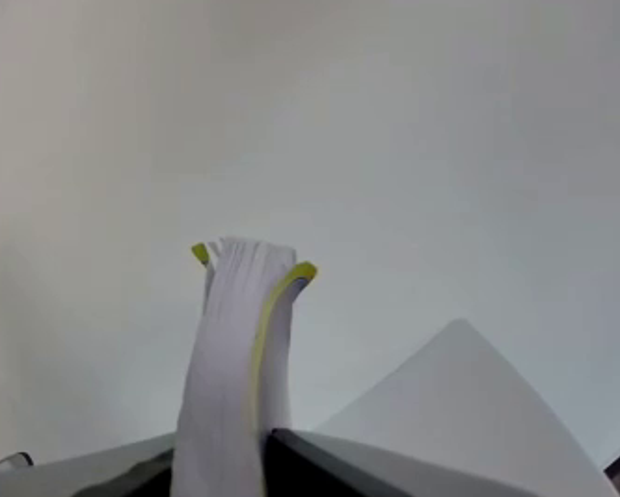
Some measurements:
Input: Find the distance between the point at (289,80) and the camera. In m, please. Round it.
Output: 0.36
Input: What is the depth value of the point at (431,231) in m? Round it.
Output: 0.38
Input: From the camera, how far is the point at (455,88) in m? Round it.
Output: 0.36
Input: I want to know how far the point at (444,108) is from the camera. In m, please. Round it.
Output: 0.36
Input: From this vantage point, how far off is the point at (341,101) in m? Round it.
Output: 0.36
Input: From the point at (455,88), how far is the point at (444,108) in m? Round it.
Output: 0.04
Input: Judging from the image, how far is the point at (431,231) from the point at (384,179) in m? Round it.
Output: 0.09
